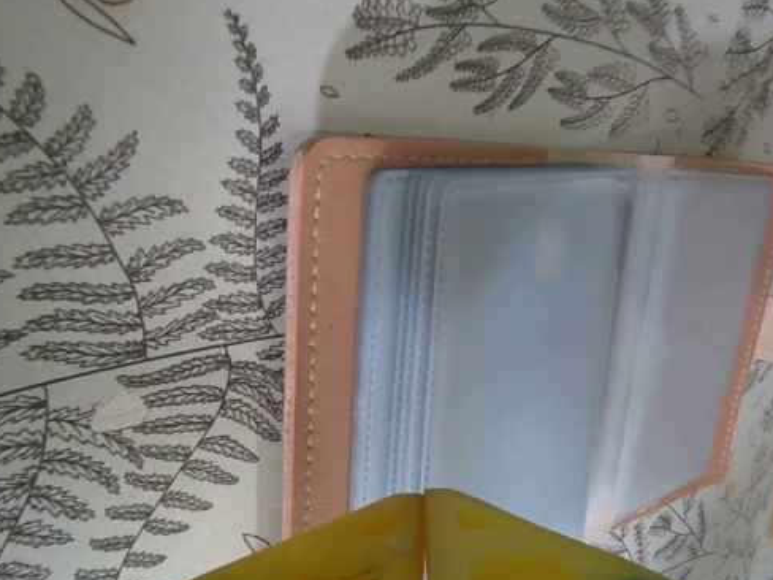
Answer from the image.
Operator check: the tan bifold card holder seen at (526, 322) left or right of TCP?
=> Right
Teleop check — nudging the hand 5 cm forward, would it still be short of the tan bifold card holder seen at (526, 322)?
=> No
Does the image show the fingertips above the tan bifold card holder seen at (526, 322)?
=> No
